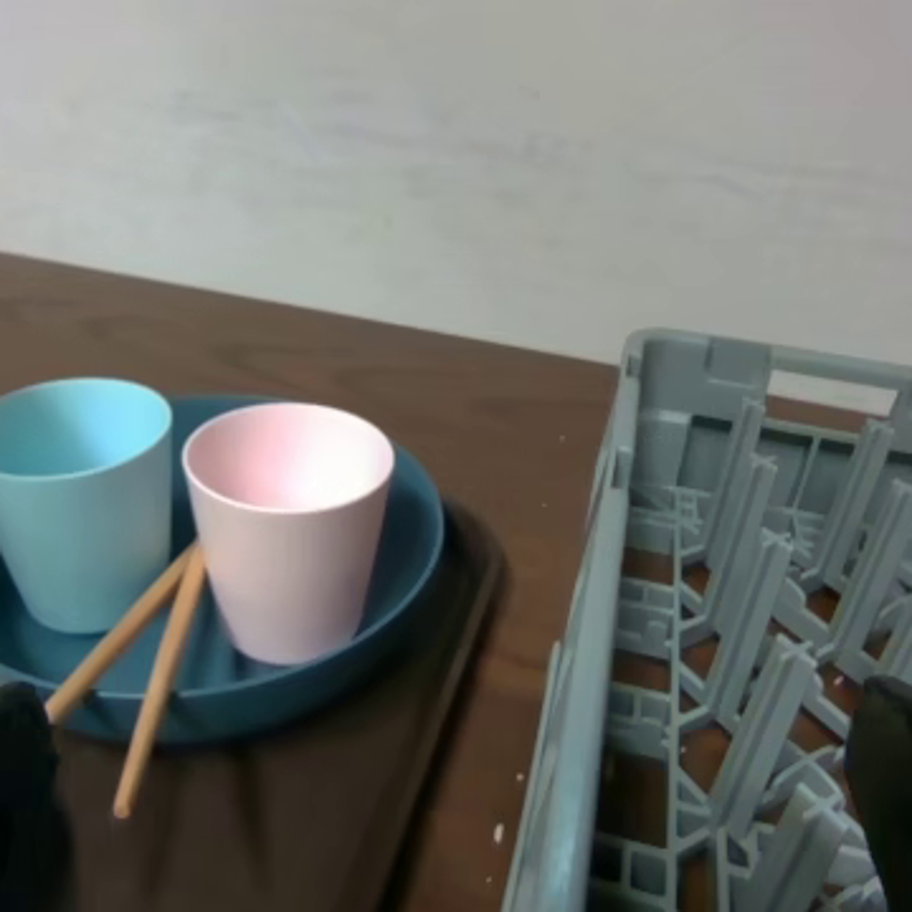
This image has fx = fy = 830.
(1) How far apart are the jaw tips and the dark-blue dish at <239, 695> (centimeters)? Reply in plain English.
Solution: Roughly 18.7 cm.
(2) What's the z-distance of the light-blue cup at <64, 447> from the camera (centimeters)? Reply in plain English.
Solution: I'd say 33.2 cm.
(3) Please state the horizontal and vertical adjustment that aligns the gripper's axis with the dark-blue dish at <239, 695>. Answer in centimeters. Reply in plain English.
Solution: Go 6.3 cm left and 11.1 cm down.
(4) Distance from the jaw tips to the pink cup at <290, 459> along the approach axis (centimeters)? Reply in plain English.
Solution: Still 22.5 cm.
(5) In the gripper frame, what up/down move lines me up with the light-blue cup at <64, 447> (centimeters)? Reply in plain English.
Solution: The gripper should go 6.5 cm down.
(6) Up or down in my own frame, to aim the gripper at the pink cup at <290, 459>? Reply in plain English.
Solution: Go down.
